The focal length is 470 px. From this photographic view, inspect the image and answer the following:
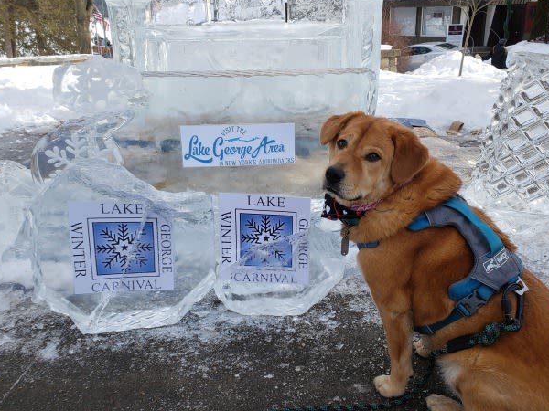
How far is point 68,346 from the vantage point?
2.55m

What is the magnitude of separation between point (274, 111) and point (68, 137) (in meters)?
1.36

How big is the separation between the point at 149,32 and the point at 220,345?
3369mm

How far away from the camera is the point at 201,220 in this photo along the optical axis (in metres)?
2.74

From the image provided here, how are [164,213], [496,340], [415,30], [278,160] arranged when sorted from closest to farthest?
[496,340] < [164,213] < [278,160] < [415,30]

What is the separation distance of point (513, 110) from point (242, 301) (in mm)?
2607

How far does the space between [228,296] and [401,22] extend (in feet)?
108

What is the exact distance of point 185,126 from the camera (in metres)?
3.02

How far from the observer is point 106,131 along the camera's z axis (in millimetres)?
2894

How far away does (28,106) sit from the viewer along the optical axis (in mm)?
8505

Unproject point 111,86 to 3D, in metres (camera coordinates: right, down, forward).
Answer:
(-0.95, -0.69, 2.76)

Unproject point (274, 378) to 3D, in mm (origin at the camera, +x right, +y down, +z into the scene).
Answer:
(-2, 854, 2288)

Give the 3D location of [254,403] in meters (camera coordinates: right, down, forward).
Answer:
(-0.09, 0.91, 2.13)

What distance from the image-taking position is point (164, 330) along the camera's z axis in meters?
2.69

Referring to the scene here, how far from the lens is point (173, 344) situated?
2559 mm

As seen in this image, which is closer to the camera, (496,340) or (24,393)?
(496,340)

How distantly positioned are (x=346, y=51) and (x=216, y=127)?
7.85 feet

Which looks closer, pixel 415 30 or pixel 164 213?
pixel 164 213

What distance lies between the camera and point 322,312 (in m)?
2.85

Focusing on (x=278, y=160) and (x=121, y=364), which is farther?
(x=278, y=160)

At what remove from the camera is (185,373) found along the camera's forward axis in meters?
2.33

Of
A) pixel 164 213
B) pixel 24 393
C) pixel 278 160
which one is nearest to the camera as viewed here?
pixel 24 393

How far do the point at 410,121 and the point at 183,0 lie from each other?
13.9 ft
